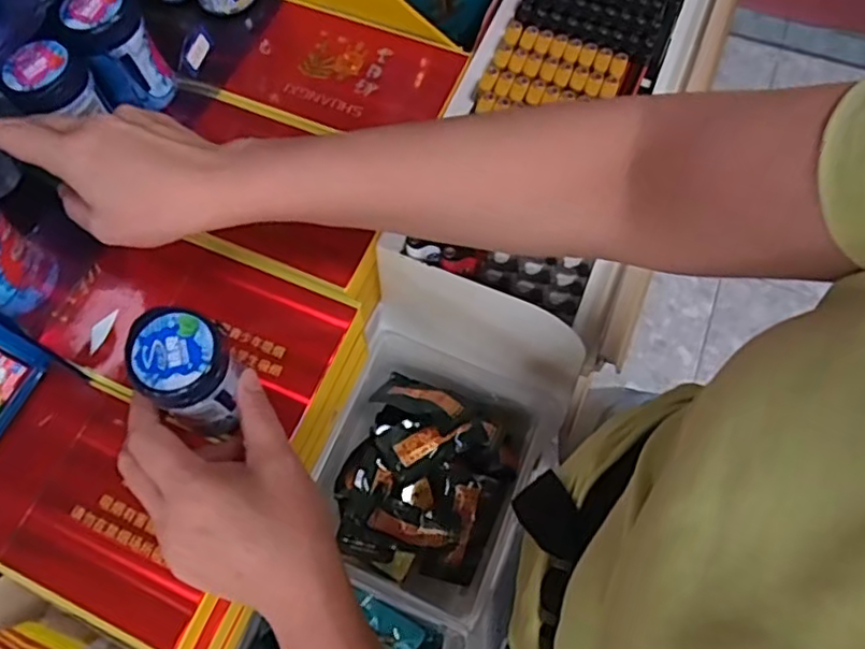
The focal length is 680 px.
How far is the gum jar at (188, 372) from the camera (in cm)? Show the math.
Opposite edges: (188, 309), (188, 430)
Actual span ≈ 6.6 cm
Span in pixels = 430 - 309 = 121 px
Distance = focal length * actual span / span in pixels = 680 * 6.6 / 121 = 37.1 cm
